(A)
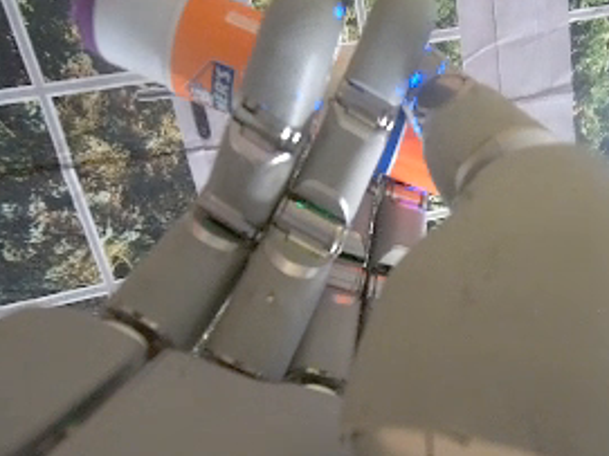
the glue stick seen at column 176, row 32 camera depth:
0.13 m
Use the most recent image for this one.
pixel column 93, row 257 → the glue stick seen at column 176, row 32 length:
0.53 m
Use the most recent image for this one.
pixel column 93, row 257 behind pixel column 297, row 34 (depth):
0.52 m
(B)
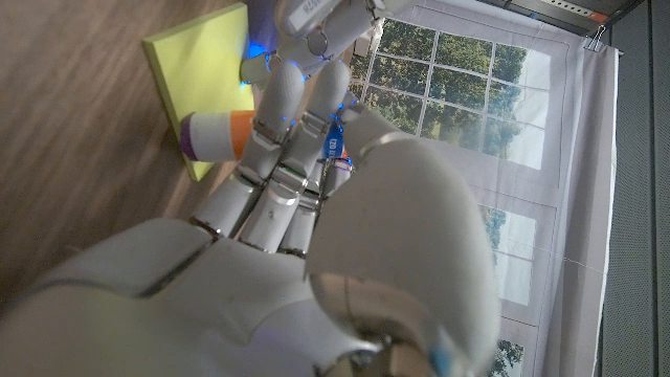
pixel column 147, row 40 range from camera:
0.10 m
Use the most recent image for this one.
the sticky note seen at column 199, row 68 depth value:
0.13 m
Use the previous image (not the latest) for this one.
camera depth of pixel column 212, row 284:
0.10 m
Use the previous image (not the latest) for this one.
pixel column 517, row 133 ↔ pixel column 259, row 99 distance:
0.05 m
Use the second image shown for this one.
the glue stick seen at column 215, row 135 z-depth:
0.13 m
